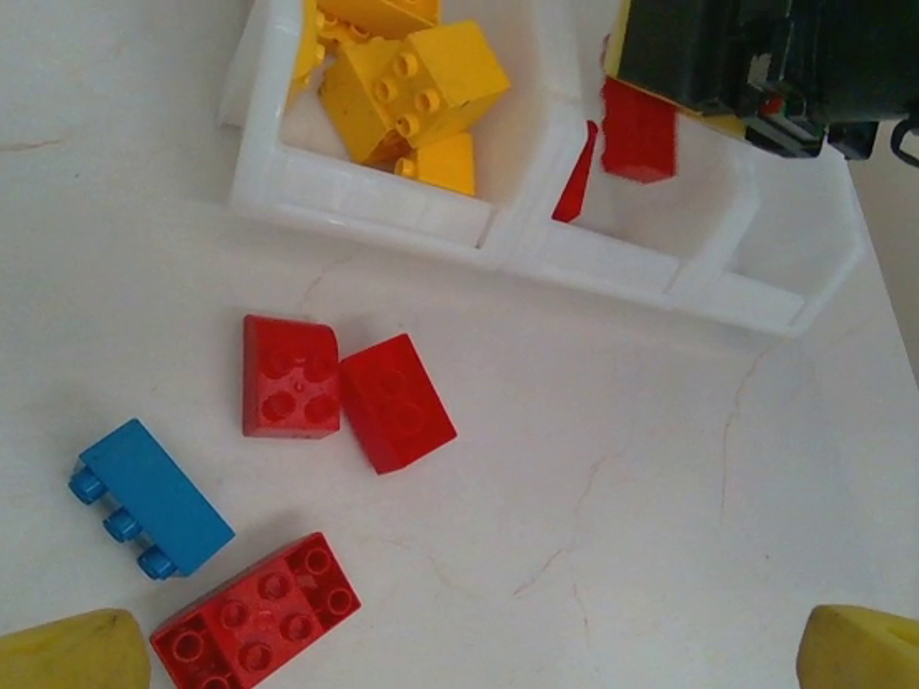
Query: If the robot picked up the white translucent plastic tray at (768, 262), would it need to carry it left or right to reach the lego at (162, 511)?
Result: left
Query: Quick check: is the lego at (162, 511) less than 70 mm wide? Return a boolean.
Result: true
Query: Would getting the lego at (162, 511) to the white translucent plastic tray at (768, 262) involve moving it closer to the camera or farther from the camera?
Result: farther
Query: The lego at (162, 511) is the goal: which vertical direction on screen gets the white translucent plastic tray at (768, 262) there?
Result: down
